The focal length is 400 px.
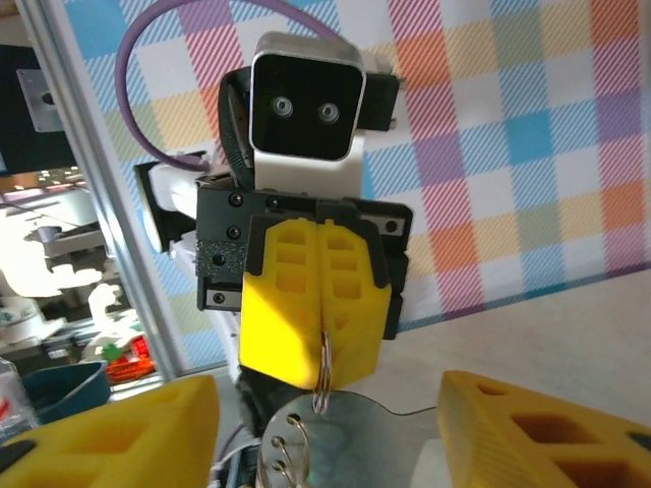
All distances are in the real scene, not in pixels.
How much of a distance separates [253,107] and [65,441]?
0.13 metres

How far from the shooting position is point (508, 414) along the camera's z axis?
0.229ft

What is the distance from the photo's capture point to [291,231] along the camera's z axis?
0.496 feet

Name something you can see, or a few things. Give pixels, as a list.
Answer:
- thin wire ring [323, 367]
- keyring [324, 388]

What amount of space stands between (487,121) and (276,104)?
681 millimetres

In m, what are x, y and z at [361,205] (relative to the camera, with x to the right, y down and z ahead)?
(0.020, -0.019, 0.194)

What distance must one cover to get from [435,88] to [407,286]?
1.218 feet

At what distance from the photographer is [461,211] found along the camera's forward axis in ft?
2.51

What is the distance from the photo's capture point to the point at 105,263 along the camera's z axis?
3.827 ft

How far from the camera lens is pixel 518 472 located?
0.06 metres

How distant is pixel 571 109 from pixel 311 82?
77.2 cm

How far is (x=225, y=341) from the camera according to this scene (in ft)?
1.57

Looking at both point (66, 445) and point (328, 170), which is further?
point (328, 170)

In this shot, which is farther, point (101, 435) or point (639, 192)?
point (639, 192)

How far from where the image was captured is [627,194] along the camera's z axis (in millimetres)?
780

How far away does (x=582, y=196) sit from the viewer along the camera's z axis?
77.5 cm

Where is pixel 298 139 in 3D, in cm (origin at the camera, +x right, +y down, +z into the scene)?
(-0.9, -4.4, 16.6)
